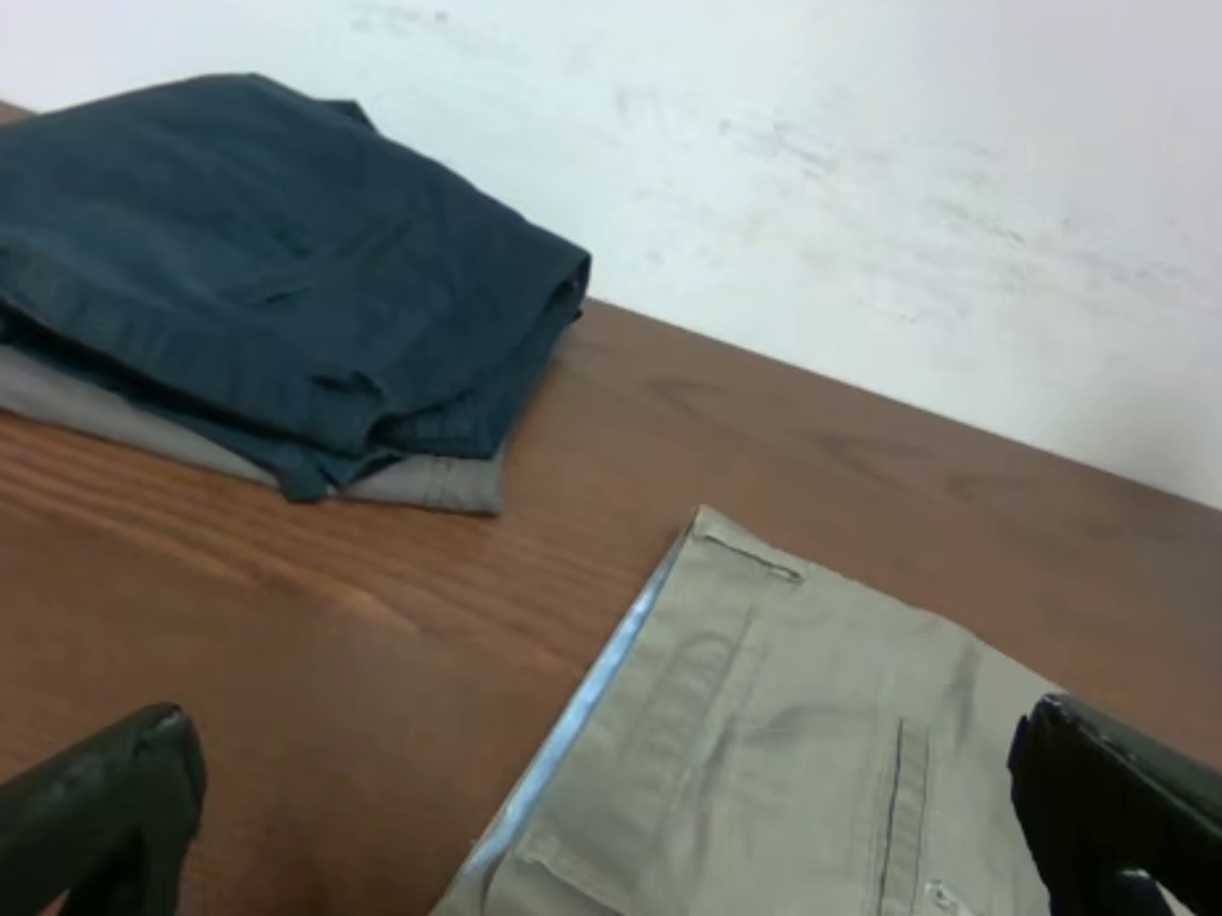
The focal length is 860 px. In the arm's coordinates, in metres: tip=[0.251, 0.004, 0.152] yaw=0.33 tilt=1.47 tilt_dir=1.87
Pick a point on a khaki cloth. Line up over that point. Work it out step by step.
Khaki cloth: pixel (766, 774)
Where the gripper would land: below the image
Gap right in the image ≈ 0.110 m
Gap up in the image ≈ 0.127 m
Image right, in the arm's axes = (cos(yaw), sin(yaw)) = (cos(0.33), sin(0.33)) = (0.946, 0.324)
Image up, in the arm's axes = (-sin(yaw), cos(yaw)) = (-0.324, 0.946)
Move = gap right · image right + gap up · image up = 0.110 · (0.946, 0.324) + 0.127 · (-0.324, 0.946) = (0.063, 0.156) m
Target = tip + move = (0.251, 0.004) + (0.063, 0.156) = (0.314, 0.160) m
Distance to move = √(0.063² + 0.156²) = 0.168 m
Lined up before the move (within 0.02 m)? 0.168 ≥ 0.02, so no
